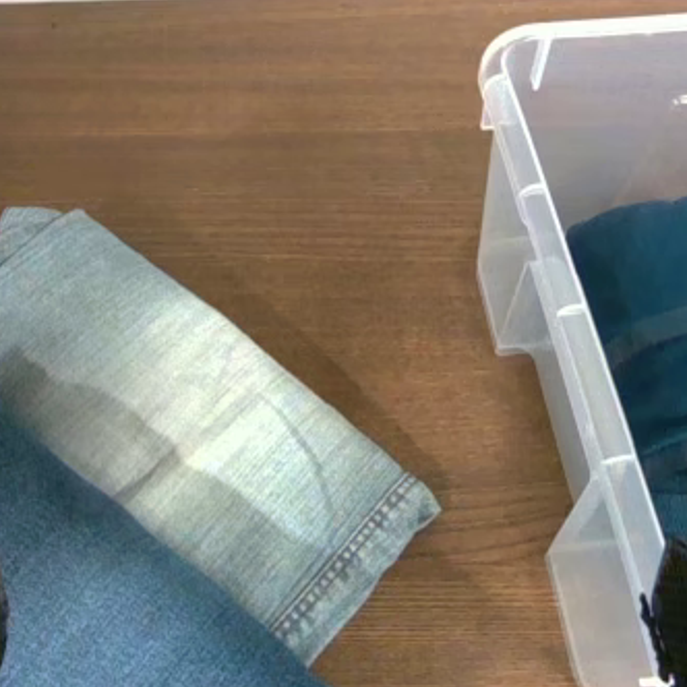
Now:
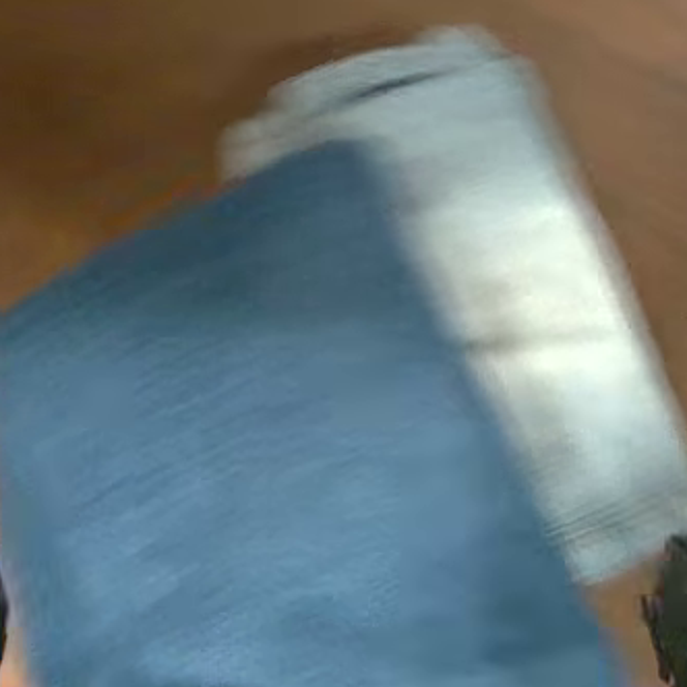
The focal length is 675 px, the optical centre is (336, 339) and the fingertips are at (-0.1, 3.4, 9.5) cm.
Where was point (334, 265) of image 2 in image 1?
out of view
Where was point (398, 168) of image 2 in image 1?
[4, 358]
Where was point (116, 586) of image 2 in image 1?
out of view
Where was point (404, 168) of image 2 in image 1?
[11, 353]
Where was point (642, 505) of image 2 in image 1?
[353, 530]
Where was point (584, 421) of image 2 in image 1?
[265, 491]
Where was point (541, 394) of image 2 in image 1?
[215, 490]
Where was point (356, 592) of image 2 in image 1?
out of view
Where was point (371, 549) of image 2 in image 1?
out of view
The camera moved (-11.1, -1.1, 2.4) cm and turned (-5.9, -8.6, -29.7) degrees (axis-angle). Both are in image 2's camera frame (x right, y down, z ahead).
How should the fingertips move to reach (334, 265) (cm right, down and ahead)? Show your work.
In image 1: out of view, so can't triangulate
Depth ≈ 23.9 cm
Right of the camera = (x - centre x) * depth / focal length = (334 - 336) * 23.9 / 675 = -0.1 cm
Down from the camera = (y - centre y) * depth / focal length = (265 - 339) * 23.9 / 675 = -2.6 cm
Offset = (right, down, depth) - fingertips = (-0.1, -2.6, 23.9) - (-0.1, 3.4, 9.5) = (0.0, -6.0, 14.4) cm
Would closing now pinch that exact spot? no
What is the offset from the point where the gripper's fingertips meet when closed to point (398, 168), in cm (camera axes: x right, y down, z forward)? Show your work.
In image 1: (4, 358)
Lens distortion: small
With the camera's turn undone = (4, 358) rotated by (5.9, 8.6, 29.7) degrees = (164, 157)
Parallax in x = 164 - 398 = -234 px
Pixels from centre = 164 - 336 = -172 px
Depth = (focal length * move right - pixels from centre * move ahead) / parallax = (675 * (-11.1) - (-172) * 2.4) / (-234) = (-7492.5 - (-412.8)) / (-234) = -7079.7 / (-234) = 30.3 cm
Right of the camera = (x - centre x) * depth / focal length = (398 - 336) * 30.3 / 675 = 2.8 cm
Down from the camera = (y - centre y) * depth / focal length = (168 - 339) * 30.3 / 675 = -7.7 cm
Offset = (right, down, depth) - fingertips = (2.8, -7.7, 30.3) - (-0.1, 3.4, 9.5) = (2.9, -11.1, 20.8) cm
Would closing now pinch that exact spot? no
